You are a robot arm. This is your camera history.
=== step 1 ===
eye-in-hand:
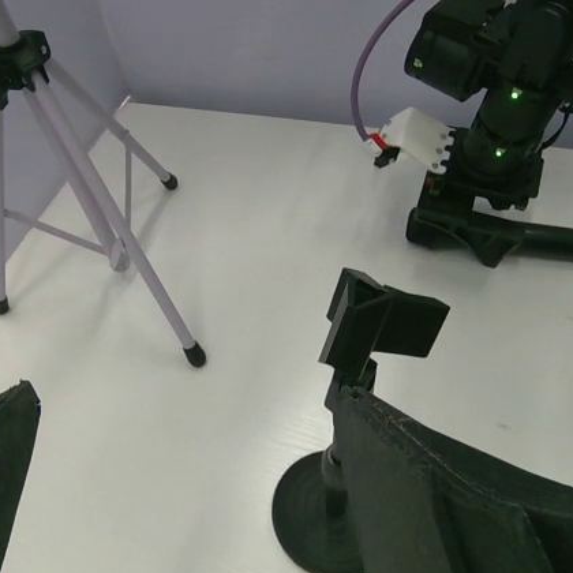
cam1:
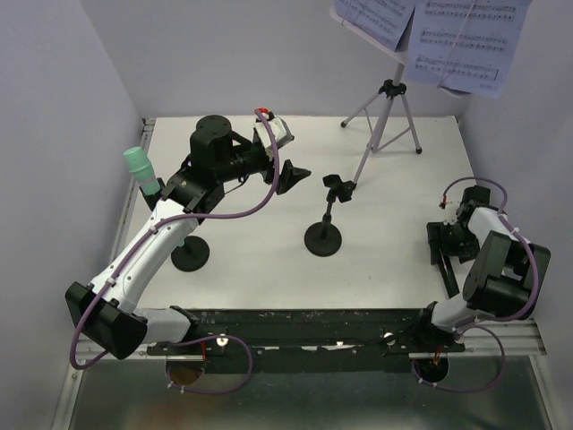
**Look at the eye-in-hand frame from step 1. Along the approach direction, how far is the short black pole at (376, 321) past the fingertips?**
Approximately 5.2 centimetres.

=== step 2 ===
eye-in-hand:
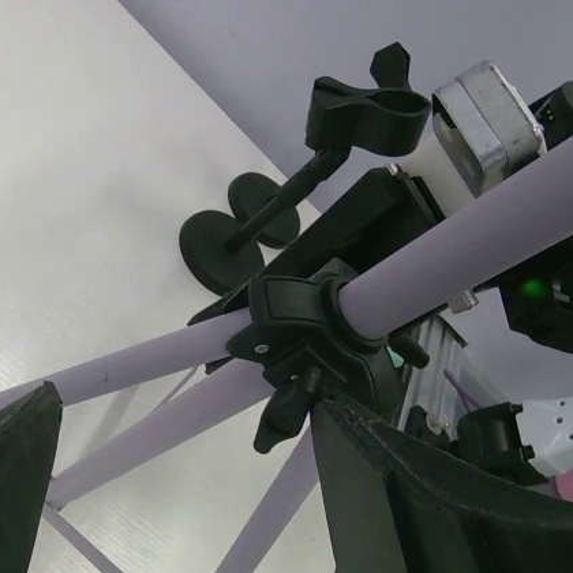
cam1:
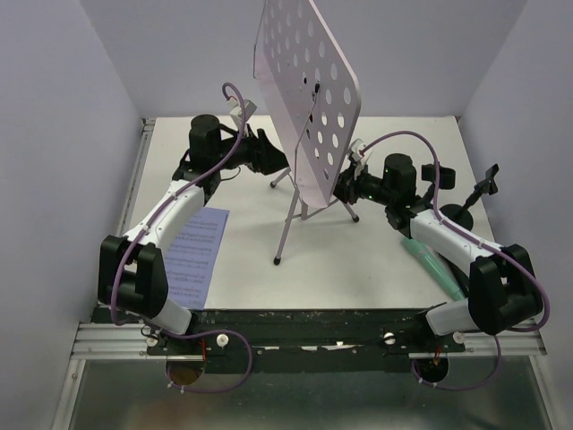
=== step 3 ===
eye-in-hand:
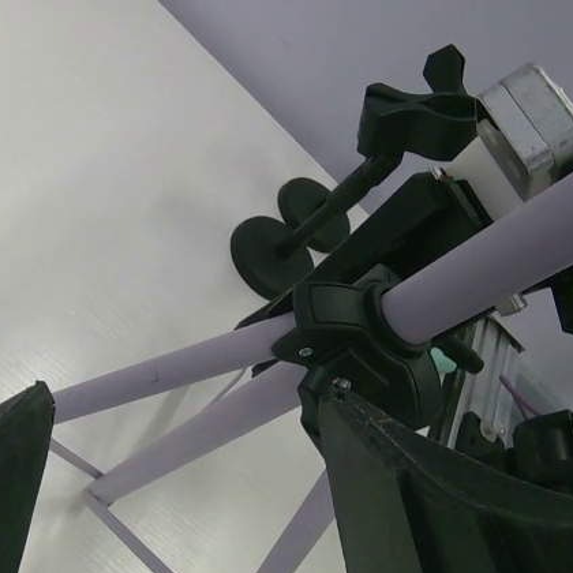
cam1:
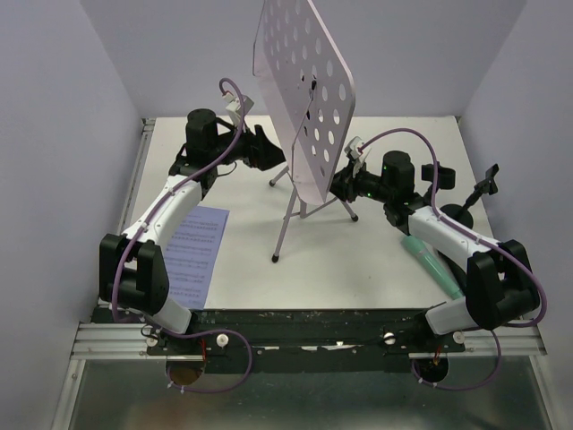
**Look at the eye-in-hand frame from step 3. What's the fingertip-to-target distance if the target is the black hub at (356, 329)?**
Approximately 5.9 centimetres.

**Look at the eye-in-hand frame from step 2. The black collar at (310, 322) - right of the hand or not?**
Yes.

